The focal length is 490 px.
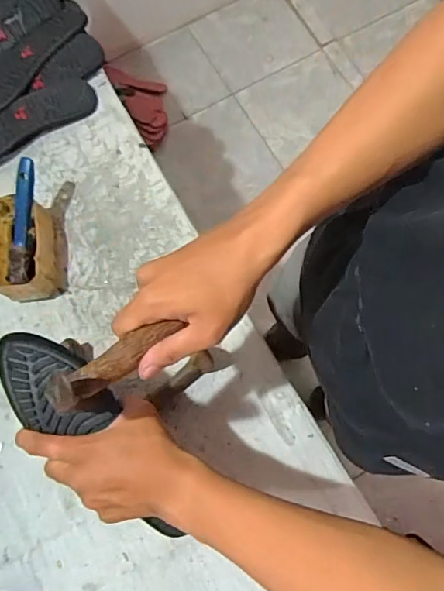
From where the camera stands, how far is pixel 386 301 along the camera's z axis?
362mm

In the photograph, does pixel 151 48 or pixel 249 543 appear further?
pixel 151 48

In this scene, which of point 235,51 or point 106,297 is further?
point 235,51

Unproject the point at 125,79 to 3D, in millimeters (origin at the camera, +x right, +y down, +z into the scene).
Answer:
(-290, -656, 1566)

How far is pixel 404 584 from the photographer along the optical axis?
0.907 feet

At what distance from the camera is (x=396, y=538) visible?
311mm

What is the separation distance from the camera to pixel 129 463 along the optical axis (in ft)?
1.373

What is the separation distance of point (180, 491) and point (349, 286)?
240 mm

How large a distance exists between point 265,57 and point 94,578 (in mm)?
1551

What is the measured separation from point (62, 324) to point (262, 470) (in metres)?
0.326

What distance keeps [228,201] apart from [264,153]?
21.4cm

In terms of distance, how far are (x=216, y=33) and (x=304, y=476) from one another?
4.932 feet

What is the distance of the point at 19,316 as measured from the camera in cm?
67.2

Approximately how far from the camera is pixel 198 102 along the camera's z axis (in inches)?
62.04

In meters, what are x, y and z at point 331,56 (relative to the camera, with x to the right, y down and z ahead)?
(0.353, -0.761, 1.611)

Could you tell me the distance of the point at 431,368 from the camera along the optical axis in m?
0.316

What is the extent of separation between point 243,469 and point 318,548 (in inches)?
11.35

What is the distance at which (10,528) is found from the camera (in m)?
0.592

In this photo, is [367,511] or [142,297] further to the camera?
[367,511]

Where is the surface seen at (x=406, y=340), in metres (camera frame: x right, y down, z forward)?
(0.132, 0.033, 0.343)

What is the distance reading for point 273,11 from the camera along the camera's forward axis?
1656mm

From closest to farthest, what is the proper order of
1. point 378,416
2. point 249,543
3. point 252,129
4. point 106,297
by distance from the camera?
point 249,543 → point 378,416 → point 106,297 → point 252,129

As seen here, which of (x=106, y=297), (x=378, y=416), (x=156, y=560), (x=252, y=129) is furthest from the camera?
(x=252, y=129)
